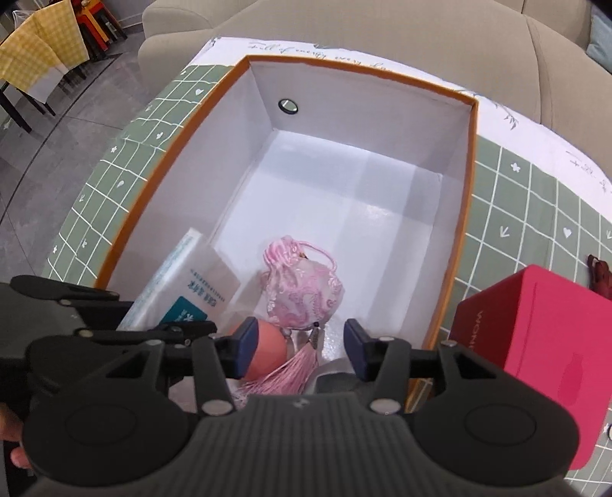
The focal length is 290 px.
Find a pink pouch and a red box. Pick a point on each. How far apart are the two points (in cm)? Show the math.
Pink pouch: pixel (305, 292), depth ≈ 22.7 cm
Red box: pixel (542, 327), depth ≈ 11.4 cm
Gap across the image ≈ 13.3 cm
Depth gap = 22.7 - 11.4 = 11.3 cm
Distance = sqrt(gap across the image^2 + depth gap^2) = sqrt(13.3^2 + 11.3^2) = 17.5 cm
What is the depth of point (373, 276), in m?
0.25
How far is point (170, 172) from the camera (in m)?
0.20
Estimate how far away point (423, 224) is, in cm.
26.2
